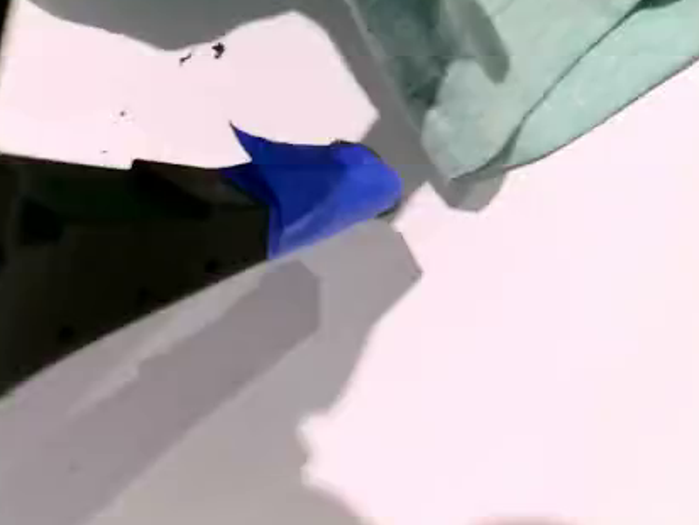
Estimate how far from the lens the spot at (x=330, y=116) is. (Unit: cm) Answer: 14.5 centimeters
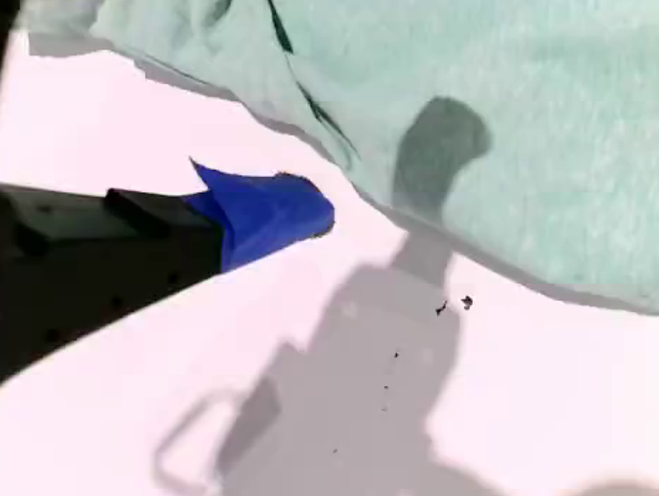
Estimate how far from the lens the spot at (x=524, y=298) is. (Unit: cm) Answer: 13.3 centimeters
